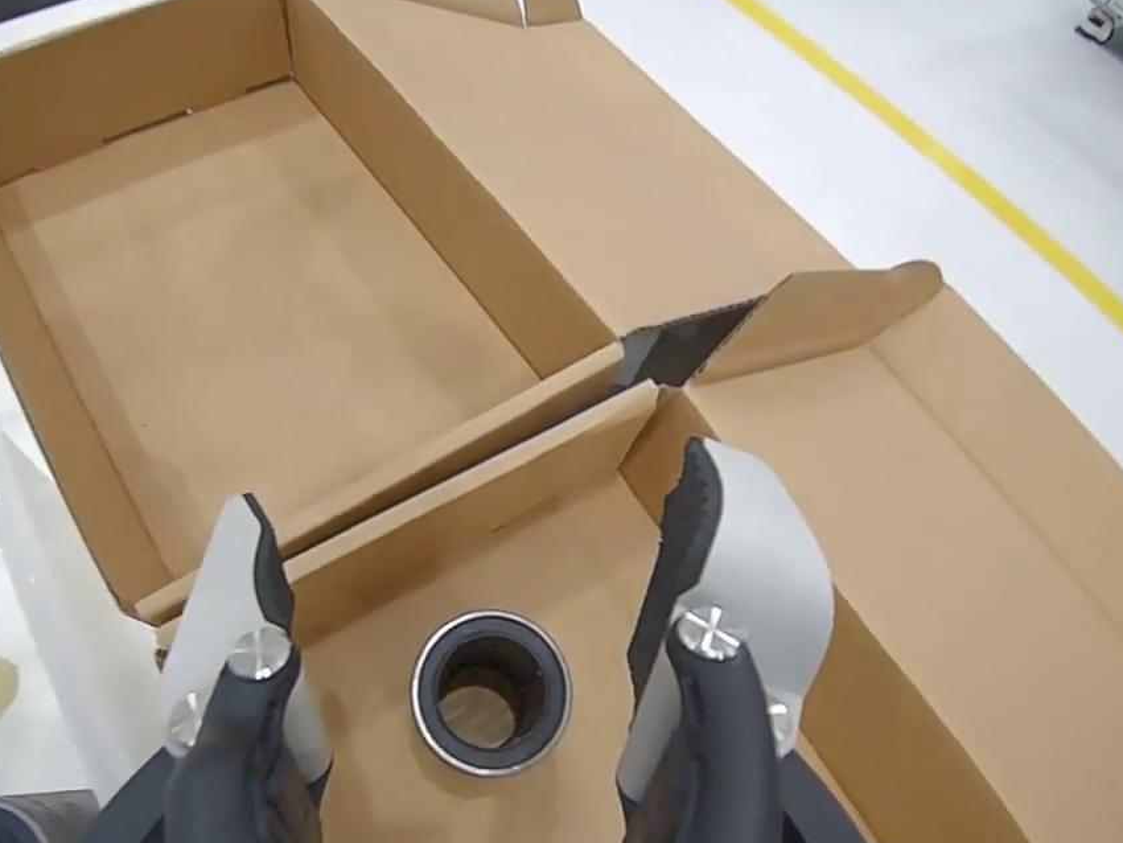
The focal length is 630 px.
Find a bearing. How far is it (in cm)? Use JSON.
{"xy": [489, 658], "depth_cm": 22.9}
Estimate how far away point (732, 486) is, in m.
0.104
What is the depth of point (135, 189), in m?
0.363
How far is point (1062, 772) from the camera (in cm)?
22.9
